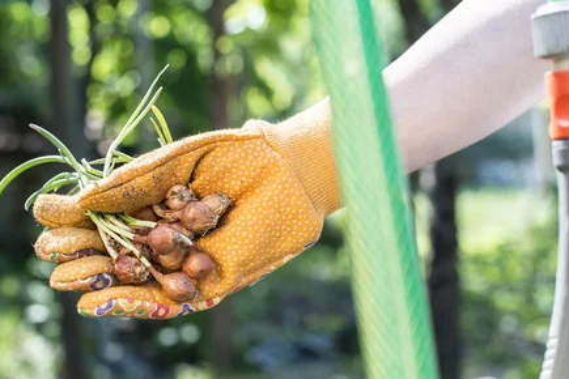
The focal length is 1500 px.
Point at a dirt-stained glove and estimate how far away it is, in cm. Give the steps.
Position in the image: (238, 241)
Endpoints: (52, 272), (332, 162)
Apparent span = sqrt((332 - 52)^2 + (272 - 162)^2) = 301 px
Physical span ≈ 19.6 cm
Depth = focal length * physical span / apparent span = 1500 * 19.6 / 301 = 97.7 cm
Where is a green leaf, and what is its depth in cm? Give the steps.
Position in the image: (134, 120)
Endpoints: (102, 174), (168, 65)
Apparent span = sqrt((168 - 102)^2 + (174 - 65)^2) = 127 px
Physical span ≈ 8.7 cm
Depth = focal length * physical span / apparent span = 1500 * 8.7 / 127 = 102.8 cm
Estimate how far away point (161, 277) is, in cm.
96.4
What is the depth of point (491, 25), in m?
0.927
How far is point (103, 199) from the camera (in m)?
0.962
